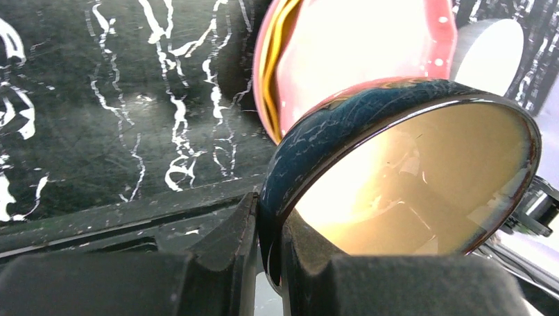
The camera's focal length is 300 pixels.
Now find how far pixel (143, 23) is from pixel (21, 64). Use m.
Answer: ~0.082 m.
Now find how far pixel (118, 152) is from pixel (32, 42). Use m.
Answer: ~0.091 m.
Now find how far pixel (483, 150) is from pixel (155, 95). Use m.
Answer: ~0.220 m.
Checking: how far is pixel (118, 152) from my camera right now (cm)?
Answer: ~24.0 cm.
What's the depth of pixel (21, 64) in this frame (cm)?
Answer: ~18.7 cm.
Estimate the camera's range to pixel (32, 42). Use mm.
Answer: ~186 mm.
